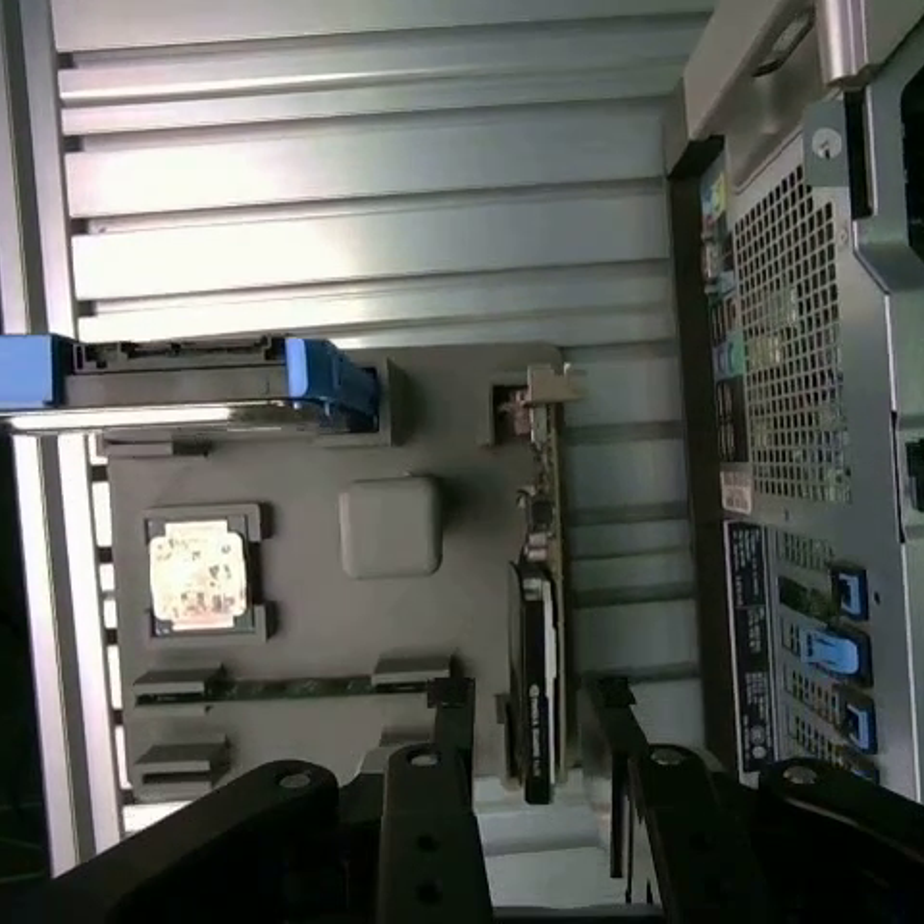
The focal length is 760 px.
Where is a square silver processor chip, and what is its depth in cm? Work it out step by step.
Position in the image: (199, 563)
Edge pixels: (195, 523), (201, 630)
Size in pixels = √((201 − 195)² + (630 − 523)²) = 107 px
Actual size ≈ 5.0 cm
Depth = focal length × actual size ÷ size in pixels = 760 × 5.0 ÷ 107 = 35.5 cm
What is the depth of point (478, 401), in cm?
36.1
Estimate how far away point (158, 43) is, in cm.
36.3
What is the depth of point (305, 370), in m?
0.203
